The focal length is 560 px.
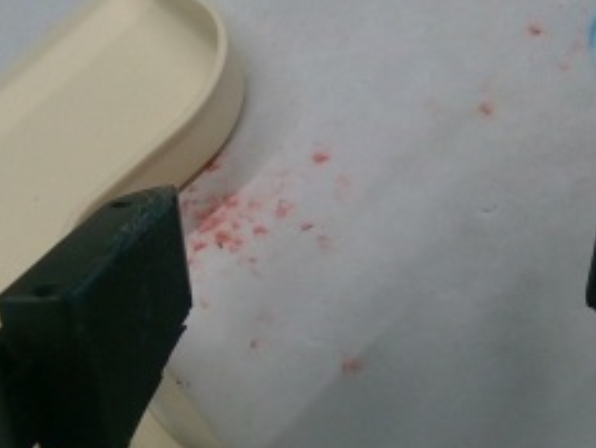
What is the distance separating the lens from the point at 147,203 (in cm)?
9.7

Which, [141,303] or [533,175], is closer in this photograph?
[141,303]

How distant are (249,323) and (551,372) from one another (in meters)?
0.070

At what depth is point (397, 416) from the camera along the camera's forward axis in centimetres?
11.4

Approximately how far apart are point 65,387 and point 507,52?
0.441 ft

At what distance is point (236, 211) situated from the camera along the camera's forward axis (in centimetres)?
15.4

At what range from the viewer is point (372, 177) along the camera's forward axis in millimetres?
145

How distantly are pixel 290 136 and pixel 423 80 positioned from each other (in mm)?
40

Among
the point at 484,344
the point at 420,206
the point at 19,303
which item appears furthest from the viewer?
the point at 420,206

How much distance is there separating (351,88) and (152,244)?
91 mm

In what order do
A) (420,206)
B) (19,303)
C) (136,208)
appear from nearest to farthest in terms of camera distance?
1. (19,303)
2. (136,208)
3. (420,206)

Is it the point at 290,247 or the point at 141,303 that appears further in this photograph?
the point at 290,247

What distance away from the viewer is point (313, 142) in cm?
15.7

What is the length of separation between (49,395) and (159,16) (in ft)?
0.510

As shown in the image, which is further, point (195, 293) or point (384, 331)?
point (195, 293)

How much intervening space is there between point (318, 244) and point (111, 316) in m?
0.070

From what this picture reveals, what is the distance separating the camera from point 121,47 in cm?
20.2

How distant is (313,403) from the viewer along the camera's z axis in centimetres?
12.2

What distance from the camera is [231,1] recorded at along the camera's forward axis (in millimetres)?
197

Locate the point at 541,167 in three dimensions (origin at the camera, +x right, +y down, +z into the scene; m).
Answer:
(0.059, -0.014, 0.130)

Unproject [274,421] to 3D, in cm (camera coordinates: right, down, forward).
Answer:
(-0.5, 4.4, 12.3)

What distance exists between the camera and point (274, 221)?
0.148m

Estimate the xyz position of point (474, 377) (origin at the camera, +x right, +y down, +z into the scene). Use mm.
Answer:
(37, 33, 113)
